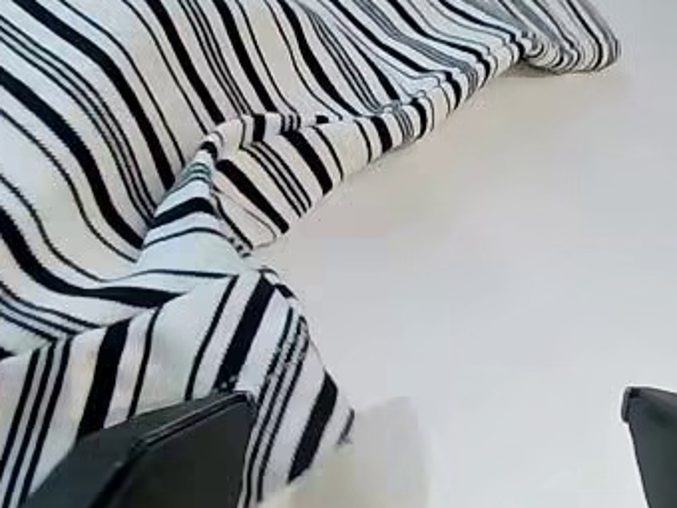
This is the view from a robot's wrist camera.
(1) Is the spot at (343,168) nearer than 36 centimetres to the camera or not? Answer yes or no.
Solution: Yes.
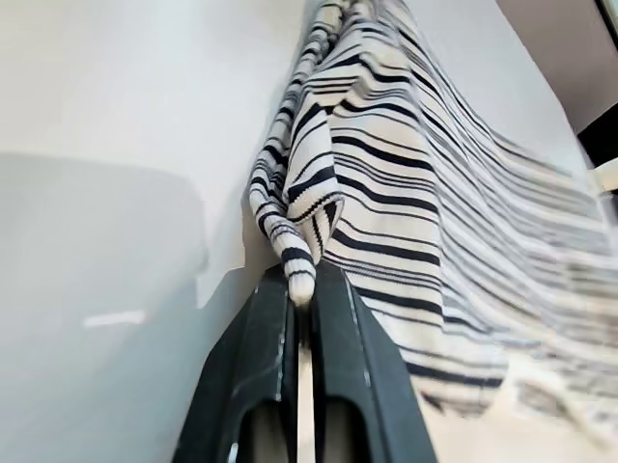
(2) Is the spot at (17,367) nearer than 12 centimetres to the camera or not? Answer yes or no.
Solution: Yes.
